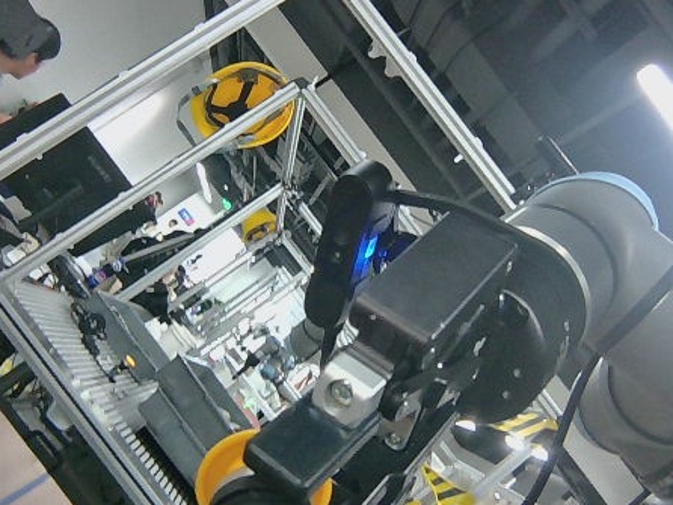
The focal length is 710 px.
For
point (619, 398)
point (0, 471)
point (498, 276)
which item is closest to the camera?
point (498, 276)

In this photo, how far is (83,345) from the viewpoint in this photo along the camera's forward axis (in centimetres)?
200.7

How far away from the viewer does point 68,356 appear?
1.783 m

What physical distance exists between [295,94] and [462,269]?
1815 mm

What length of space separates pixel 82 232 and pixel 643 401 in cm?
164.0

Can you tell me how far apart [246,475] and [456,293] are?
3.72 inches

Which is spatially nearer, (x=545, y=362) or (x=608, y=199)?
(x=545, y=362)

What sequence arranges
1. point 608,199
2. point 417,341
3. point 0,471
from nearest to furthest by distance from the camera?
point 417,341 → point 608,199 → point 0,471

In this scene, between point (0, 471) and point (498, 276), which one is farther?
point (0, 471)

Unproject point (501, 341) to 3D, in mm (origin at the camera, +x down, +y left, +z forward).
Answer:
(35, -66, 277)

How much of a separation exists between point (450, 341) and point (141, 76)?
3.886 ft

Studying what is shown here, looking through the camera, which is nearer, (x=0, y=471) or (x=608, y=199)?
(x=608, y=199)

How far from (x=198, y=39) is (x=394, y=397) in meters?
1.197

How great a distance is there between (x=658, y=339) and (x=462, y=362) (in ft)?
0.547

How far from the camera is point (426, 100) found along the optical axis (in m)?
1.325

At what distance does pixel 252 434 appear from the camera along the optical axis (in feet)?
0.801

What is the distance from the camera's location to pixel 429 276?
259 mm

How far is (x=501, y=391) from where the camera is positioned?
0.280m

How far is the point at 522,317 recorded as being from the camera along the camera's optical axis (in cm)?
27.1

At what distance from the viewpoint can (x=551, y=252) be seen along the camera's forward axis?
29.0 centimetres

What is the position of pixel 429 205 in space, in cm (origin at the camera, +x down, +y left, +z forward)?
(-2.1, -4.2, 31.7)

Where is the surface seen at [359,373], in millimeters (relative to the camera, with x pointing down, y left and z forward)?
(41, -8, 240)

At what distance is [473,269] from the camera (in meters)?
0.263
